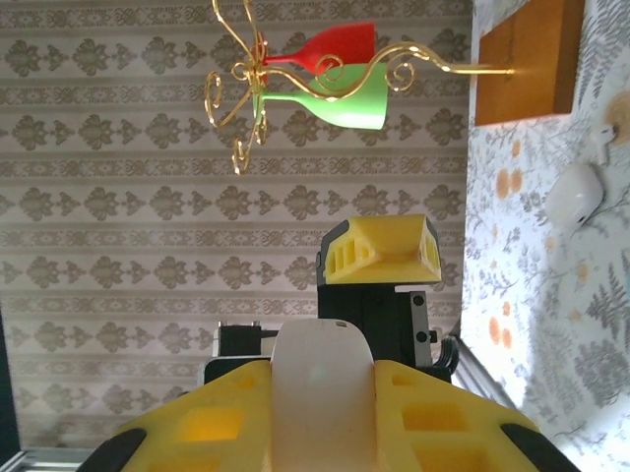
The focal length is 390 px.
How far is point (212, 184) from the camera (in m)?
0.760
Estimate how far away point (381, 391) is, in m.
0.077
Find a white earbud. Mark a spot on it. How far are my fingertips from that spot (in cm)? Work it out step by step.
Where the fingertips would meet: pixel (322, 382), depth ≈ 9.3 cm
White earbud: pixel (604, 133), depth ≈ 29.8 cm
Ahead = object depth - fingertip depth = 29.8 - 9.3 = 20.5 cm
Right of the fingertips ≈ 22.4 cm
Down from the fingertips ≈ -11.6 cm
Total distance = sqrt(ahead^2 + right^2 + down^2) = sqrt(20.5^2 + 22.4^2 + (-11.6)^2) = 32.5 cm
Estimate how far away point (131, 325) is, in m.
0.808
